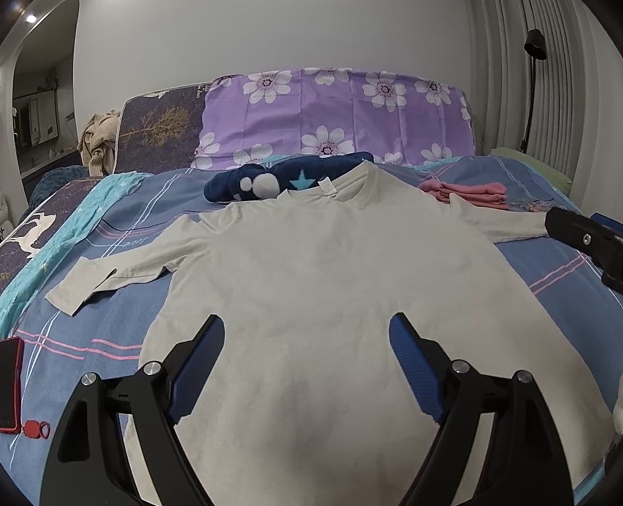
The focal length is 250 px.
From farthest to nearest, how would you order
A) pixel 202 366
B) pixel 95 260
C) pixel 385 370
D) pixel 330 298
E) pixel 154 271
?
pixel 95 260 → pixel 154 271 → pixel 330 298 → pixel 385 370 → pixel 202 366

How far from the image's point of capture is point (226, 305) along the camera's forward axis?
23.4cm

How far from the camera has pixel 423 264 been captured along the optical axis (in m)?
0.281

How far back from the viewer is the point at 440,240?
0.324 meters

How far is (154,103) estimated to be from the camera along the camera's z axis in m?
0.927

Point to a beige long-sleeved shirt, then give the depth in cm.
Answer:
(311, 279), 26.5 cm

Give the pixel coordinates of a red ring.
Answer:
(36, 429)

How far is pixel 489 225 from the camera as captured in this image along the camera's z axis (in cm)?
35.0

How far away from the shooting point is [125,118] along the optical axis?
0.891 metres

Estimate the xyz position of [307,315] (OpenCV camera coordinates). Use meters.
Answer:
(-0.004, 0.057, 0.222)

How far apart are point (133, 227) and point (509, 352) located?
707 millimetres

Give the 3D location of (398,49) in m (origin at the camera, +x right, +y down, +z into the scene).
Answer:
(0.510, -1.176, 1.012)

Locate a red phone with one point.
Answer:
[6,384]

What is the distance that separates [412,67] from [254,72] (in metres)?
0.914

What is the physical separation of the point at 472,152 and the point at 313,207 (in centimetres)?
121.9

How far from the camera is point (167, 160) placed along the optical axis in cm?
96.4

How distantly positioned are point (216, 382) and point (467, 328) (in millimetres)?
227

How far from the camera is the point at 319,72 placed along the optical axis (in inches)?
39.18

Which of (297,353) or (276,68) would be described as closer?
(297,353)

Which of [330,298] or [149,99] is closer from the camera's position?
[330,298]
